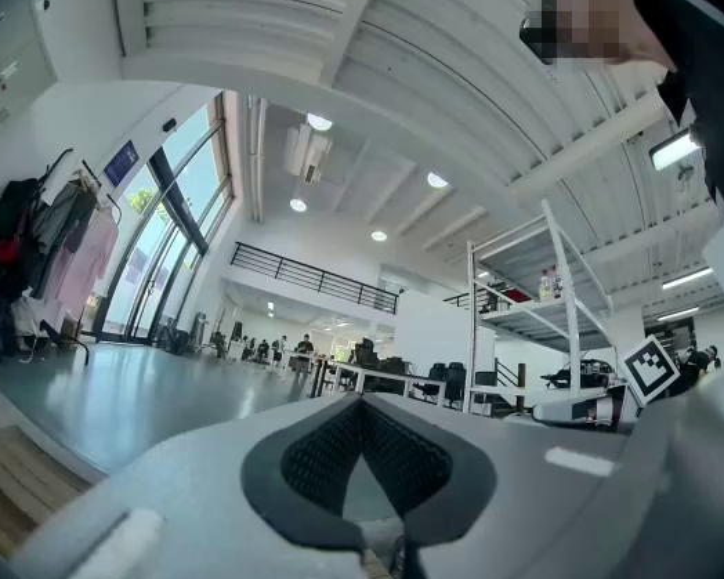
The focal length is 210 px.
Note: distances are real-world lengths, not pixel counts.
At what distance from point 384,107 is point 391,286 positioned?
7.468 meters

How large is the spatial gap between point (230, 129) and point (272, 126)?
1.007 m

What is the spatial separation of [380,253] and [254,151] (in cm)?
557.1

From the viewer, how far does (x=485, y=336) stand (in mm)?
4446

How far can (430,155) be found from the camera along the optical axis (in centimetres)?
146.4

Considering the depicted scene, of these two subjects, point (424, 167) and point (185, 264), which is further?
point (185, 264)

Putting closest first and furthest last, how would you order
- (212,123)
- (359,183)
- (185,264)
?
(212,123)
(185,264)
(359,183)

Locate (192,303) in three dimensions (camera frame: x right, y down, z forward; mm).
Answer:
(-4227, 346, 4347)

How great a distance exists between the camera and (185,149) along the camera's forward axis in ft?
8.067

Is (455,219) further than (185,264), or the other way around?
(455,219)

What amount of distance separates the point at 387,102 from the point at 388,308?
719.4 centimetres

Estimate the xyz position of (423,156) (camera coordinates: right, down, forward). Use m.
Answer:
(0.500, -1.072, 1.489)

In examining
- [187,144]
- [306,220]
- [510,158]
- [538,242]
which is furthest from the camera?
[306,220]

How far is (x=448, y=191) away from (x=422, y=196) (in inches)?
34.59

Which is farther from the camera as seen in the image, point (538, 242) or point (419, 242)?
point (419, 242)

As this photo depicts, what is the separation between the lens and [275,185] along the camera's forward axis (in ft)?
19.250

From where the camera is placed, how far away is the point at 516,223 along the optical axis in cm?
190.9

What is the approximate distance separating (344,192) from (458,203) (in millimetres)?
3752

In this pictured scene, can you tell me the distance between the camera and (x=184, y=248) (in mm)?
3685

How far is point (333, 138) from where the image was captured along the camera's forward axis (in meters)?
4.680

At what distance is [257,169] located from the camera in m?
4.678

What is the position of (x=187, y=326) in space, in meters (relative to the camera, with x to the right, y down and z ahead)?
(-4.362, 0.937, 4.251)

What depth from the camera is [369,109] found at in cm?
119.3
